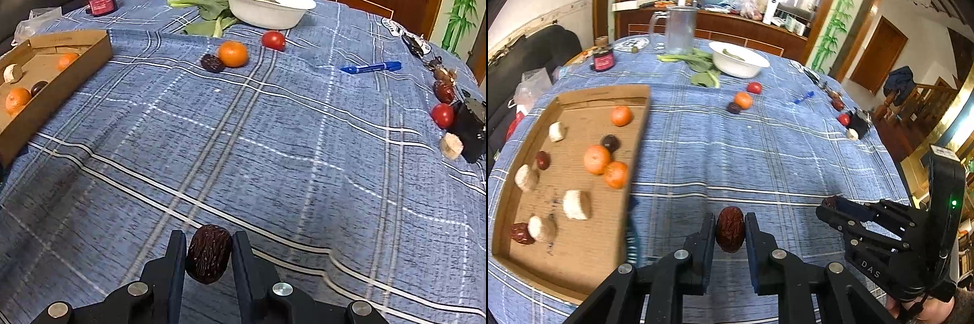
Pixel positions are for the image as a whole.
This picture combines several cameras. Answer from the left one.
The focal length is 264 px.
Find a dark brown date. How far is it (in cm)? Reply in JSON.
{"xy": [208, 253], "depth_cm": 11.1}
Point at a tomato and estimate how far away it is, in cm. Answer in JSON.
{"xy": [273, 39], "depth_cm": 29.9}
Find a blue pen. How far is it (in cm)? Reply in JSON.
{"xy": [372, 67], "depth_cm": 28.5}
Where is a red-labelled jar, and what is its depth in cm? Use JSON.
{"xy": [101, 0], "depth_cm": 43.5}
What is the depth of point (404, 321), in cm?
11.6
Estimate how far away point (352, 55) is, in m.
0.308
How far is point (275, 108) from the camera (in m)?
0.244
